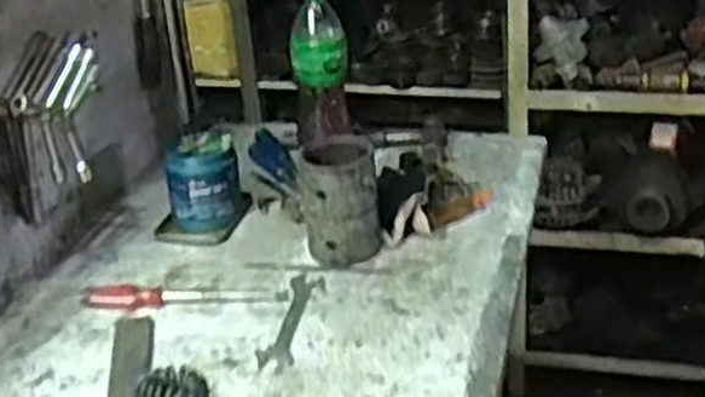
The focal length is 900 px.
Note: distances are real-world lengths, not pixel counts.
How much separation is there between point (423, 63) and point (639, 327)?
0.774 m

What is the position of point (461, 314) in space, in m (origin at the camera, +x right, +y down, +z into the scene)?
(0.120, 0.126, 0.987)

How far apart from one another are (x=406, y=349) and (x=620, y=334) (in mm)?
1213

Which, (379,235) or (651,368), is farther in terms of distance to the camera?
(651,368)

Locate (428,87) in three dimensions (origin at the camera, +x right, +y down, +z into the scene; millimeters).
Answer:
(180, -260, 2094)

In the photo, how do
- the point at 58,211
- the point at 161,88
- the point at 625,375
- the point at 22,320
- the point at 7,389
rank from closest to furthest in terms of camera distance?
the point at 7,389, the point at 22,320, the point at 58,211, the point at 161,88, the point at 625,375

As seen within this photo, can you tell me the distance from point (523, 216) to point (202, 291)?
0.415 meters

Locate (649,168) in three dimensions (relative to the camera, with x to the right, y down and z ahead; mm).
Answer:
(647, -64, 1921)

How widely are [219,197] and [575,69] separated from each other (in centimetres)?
88.7

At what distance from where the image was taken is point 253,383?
36.05 inches

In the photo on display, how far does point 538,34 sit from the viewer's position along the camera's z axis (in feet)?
5.807

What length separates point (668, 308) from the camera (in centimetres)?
196.5

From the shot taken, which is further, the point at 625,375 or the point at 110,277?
the point at 625,375

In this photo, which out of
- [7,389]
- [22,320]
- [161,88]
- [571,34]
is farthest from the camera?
[571,34]

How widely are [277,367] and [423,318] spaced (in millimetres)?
168

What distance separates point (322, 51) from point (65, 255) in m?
0.427

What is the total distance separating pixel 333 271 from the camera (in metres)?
1.075

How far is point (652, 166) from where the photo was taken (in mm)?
1921

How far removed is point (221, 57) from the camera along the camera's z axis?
7.210 ft

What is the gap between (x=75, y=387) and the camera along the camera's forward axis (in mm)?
930

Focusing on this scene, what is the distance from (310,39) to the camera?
1213mm

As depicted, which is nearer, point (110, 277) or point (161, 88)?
point (110, 277)

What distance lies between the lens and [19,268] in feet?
3.589
